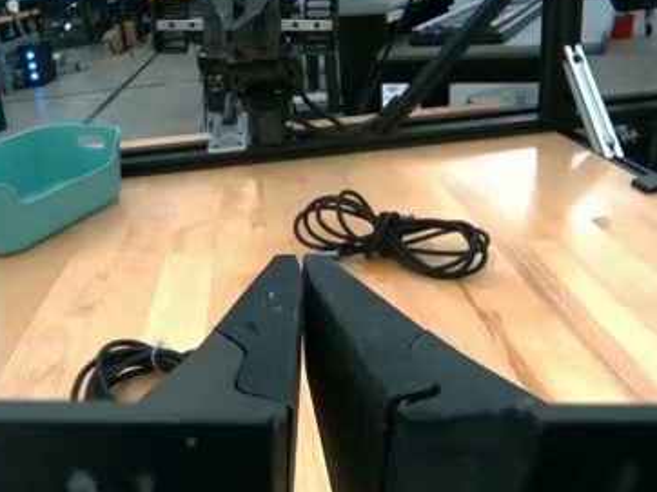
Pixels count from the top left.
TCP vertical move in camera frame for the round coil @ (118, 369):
down
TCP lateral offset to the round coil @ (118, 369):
left 0.088 m
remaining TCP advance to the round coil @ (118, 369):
0.208 m
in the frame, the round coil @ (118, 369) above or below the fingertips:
below
